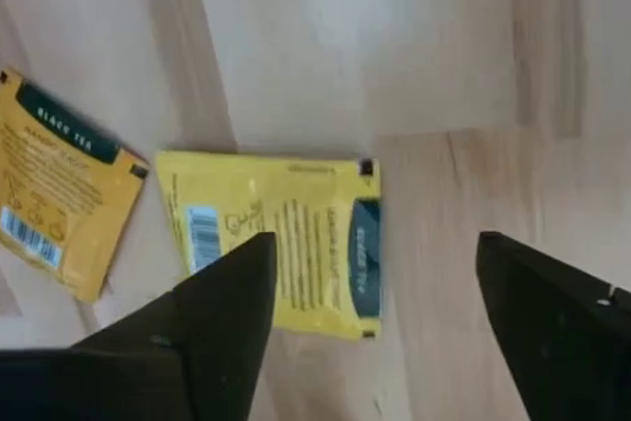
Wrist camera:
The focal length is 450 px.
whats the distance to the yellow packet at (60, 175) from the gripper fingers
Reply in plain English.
Distance from the claw tips to the yellow packet at (60, 175) is estimated at 0.130 meters.
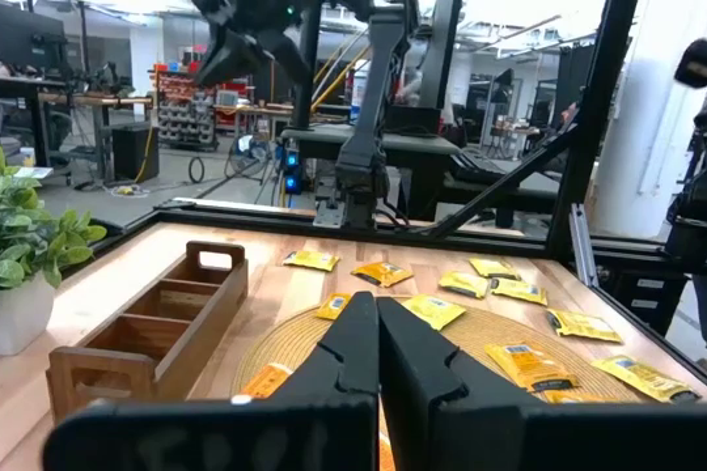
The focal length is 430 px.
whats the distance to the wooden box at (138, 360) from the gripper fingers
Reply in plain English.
Distance from the claw tips to the wooden box at (138, 360) is estimated at 0.251 meters.
